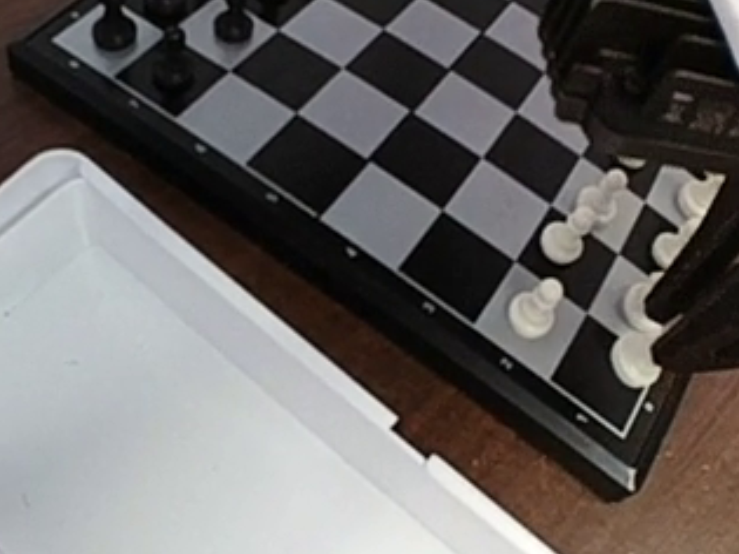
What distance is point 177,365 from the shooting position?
0.802 ft

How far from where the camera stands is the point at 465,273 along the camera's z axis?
270 millimetres

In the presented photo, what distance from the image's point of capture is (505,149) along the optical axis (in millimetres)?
302

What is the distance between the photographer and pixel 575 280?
0.918 ft

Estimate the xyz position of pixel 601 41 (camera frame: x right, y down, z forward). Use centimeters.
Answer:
(3.8, -3.8, 12.1)

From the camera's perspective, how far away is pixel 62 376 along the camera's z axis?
0.765 feet

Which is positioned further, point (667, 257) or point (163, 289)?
point (667, 257)

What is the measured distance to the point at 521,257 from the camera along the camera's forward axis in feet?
0.915

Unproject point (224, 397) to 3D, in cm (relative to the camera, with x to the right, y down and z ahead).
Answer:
(-4.5, 3.8, 24.3)

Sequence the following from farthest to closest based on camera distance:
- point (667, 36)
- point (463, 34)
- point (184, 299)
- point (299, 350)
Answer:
1. point (463, 34)
2. point (184, 299)
3. point (299, 350)
4. point (667, 36)

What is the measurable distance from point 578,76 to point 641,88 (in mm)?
11

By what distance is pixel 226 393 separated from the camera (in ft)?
0.799

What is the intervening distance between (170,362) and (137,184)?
0.240ft

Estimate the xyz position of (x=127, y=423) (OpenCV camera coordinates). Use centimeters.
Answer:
(-7.4, 4.5, 23.1)

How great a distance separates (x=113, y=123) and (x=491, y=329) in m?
0.152

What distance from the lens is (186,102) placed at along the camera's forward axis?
281mm

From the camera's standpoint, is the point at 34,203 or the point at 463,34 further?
the point at 463,34

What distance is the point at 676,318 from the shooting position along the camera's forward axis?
22.2 cm

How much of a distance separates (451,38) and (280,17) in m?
0.073

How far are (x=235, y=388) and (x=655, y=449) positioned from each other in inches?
5.64

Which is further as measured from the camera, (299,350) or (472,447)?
(472,447)

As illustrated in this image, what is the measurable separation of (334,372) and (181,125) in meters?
0.116

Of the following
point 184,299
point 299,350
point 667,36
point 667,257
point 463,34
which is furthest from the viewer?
point 463,34
